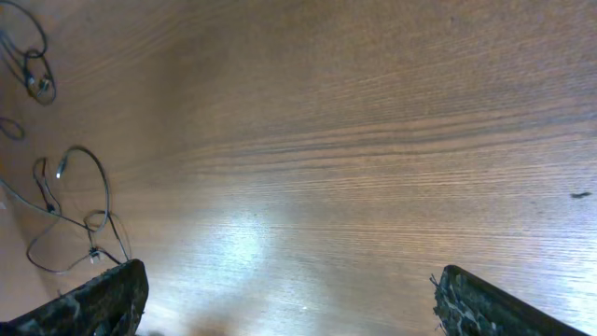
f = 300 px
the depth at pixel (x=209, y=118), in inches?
Roughly 14.2 inches from the viewpoint.
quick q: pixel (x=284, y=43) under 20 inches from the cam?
Yes
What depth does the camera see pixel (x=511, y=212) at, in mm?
It's roughly 232 millimetres from the lens.
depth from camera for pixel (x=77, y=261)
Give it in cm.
Around 68.0 centimetres.
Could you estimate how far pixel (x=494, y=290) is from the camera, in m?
I'd estimate 0.074 metres.
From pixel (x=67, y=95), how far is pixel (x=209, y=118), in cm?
The distance is about 32.7 centimetres.
